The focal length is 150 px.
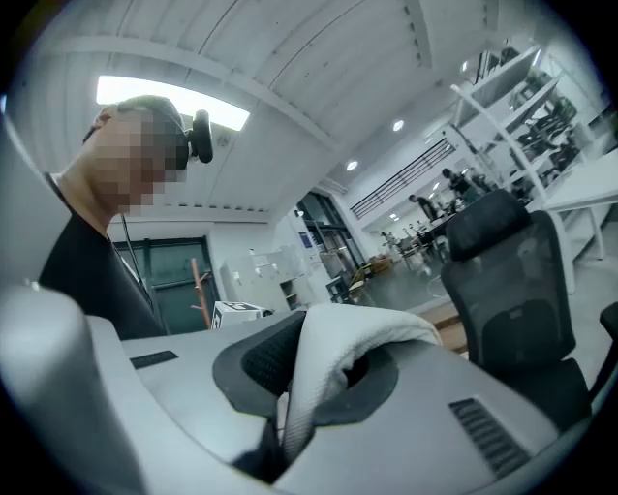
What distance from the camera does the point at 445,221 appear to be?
2.126 m

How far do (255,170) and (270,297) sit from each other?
5.901 ft

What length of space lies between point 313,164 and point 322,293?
6.926 feet

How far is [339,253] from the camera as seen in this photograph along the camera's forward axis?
391.8 cm

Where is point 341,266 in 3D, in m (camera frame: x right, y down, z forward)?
(0.826, 0.497, 3.666)

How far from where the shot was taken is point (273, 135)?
1.506m

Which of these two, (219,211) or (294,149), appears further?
(219,211)

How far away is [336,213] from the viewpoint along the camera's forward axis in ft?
21.304

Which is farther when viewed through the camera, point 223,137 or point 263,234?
point 263,234

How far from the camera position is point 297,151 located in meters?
1.914

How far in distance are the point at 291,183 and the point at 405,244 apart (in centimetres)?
335.2

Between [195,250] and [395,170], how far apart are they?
7689mm

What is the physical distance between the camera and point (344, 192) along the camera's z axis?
7.123 m

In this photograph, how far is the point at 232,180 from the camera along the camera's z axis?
1881 millimetres

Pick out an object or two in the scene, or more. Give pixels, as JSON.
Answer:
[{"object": "chair", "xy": [513, 280]}]

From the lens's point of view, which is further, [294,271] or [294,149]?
[294,271]

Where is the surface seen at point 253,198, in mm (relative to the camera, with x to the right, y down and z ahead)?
(-1001, -880, 2444)

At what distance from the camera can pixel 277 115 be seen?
1280mm
